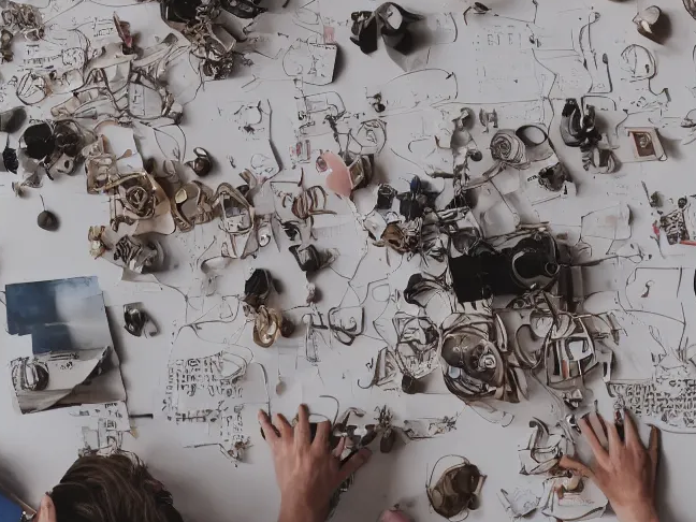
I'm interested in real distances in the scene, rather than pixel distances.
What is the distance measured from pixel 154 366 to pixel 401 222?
2.43 feet

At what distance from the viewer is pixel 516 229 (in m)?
1.76

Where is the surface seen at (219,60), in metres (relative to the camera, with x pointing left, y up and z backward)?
(0.33, 0.53, -1.84)

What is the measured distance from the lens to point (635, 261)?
1.72 m

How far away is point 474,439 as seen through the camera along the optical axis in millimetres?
1786

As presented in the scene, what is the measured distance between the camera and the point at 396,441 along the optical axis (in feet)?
5.94

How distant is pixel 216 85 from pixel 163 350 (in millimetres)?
706

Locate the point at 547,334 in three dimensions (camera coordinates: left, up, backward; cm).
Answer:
(-50, -18, -174)

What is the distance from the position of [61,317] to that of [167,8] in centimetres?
85

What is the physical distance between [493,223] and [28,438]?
133 centimetres

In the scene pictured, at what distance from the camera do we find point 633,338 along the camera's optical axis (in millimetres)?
1724

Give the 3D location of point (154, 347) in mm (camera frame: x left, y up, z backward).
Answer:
(498, -221, -1881)

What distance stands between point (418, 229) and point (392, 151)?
22 cm

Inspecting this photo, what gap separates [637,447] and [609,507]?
17 centimetres

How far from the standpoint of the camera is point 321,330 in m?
1.82

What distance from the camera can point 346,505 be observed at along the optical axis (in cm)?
184

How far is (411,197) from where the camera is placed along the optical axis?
1.77 metres

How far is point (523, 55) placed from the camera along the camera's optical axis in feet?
5.82
